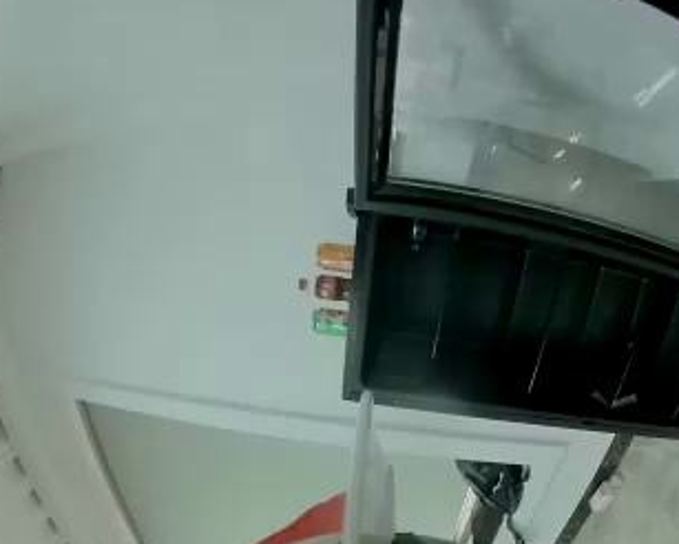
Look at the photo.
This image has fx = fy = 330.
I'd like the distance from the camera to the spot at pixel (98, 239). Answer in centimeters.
109.7 cm
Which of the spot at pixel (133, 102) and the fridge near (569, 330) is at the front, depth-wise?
the fridge near (569, 330)
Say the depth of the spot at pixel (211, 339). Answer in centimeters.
107.3 cm
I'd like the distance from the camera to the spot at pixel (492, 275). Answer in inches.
32.2 in
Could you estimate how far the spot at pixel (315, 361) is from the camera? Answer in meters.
1.011 m
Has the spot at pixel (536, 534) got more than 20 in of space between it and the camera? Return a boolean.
true
